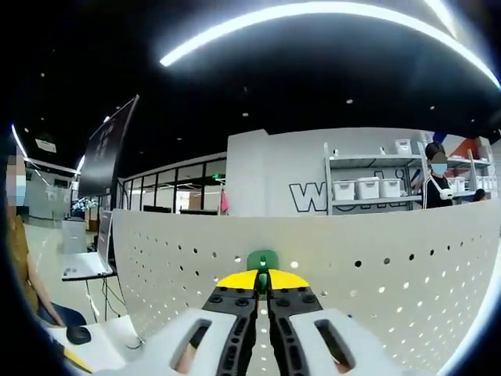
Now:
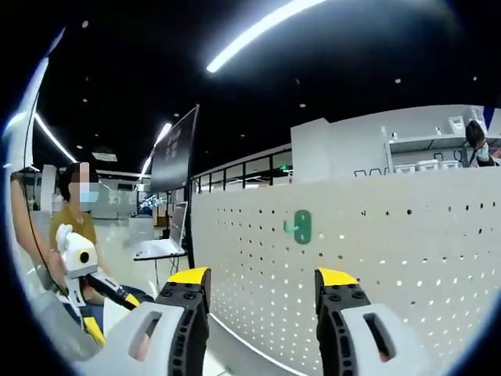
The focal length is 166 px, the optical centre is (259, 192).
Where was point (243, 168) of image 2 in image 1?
[175, 173]
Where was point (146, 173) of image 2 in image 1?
[81, 170]
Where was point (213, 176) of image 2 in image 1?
[145, 180]
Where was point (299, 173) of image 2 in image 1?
[232, 183]
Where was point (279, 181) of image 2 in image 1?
[211, 189]
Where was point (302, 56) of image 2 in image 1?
[258, 65]
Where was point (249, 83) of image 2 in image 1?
[197, 84]
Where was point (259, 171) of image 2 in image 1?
[191, 178]
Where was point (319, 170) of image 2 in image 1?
[253, 181]
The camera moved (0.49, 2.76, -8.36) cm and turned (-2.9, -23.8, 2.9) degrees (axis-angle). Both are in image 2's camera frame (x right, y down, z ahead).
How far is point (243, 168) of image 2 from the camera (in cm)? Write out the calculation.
Same point in image 1: (175, 173)
Lens distortion: too large to triangulate
Estimated depth ≈ 460.6 cm
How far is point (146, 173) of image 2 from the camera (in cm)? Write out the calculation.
Same point in image 1: (81, 170)
Lens distortion: too large to triangulate
Estimated depth ≈ 479.6 cm
